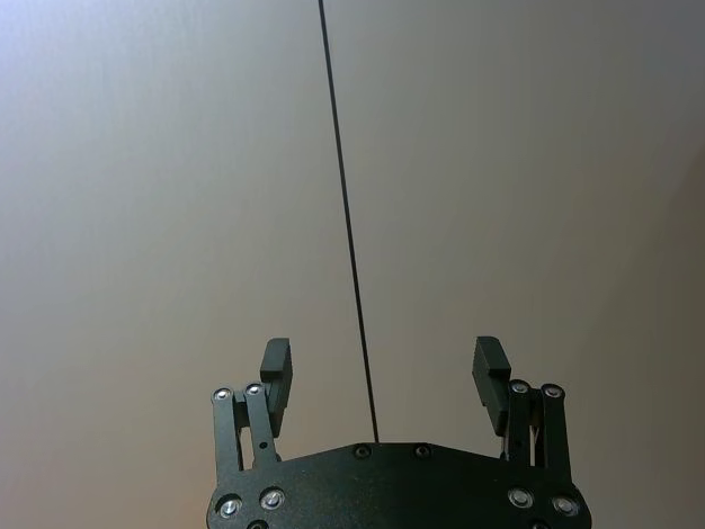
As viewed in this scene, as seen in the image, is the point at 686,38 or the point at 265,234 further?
the point at 686,38

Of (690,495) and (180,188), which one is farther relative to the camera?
(690,495)

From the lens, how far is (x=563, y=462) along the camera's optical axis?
126mm

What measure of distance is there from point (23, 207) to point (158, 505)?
0.29 metres

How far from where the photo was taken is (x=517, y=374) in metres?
0.44

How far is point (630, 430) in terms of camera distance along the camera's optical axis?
18.09 inches

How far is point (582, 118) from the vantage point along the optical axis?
44.9 cm

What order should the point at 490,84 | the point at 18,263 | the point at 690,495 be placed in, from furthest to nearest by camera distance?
1. the point at 690,495
2. the point at 490,84
3. the point at 18,263

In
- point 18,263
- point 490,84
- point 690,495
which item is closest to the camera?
point 18,263

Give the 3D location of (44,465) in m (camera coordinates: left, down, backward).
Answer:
(0.265, 0.173, -0.380)

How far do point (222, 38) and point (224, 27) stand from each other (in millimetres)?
11

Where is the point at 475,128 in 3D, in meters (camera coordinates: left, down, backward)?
(-0.122, -0.134, -0.434)

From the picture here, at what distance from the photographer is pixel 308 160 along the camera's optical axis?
41.3 centimetres

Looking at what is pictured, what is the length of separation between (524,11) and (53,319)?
52.9 cm

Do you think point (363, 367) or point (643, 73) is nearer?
point (363, 367)

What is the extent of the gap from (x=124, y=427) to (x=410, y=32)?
0.45 m

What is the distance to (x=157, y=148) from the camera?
394 mm

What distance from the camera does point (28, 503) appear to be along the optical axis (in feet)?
1.24

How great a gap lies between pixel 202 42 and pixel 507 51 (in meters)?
0.29

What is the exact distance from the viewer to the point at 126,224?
39.0cm

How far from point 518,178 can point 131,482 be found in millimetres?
461

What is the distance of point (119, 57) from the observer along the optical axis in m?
0.39

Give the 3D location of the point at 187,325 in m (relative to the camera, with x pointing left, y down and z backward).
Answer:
(0.148, 0.055, -0.398)
